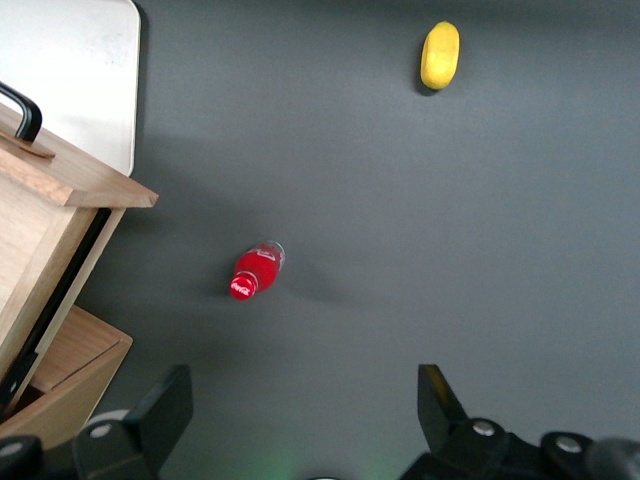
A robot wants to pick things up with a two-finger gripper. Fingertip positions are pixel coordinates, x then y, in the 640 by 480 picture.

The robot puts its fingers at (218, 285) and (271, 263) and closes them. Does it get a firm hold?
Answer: Yes

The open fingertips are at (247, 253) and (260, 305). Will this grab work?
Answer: Yes

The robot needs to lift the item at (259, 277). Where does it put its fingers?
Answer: [[244, 252], [263, 305]]

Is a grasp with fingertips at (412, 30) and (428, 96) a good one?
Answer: No

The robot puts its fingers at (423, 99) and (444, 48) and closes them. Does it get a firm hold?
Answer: No

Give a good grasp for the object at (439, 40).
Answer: [[414, 53], [460, 61]]

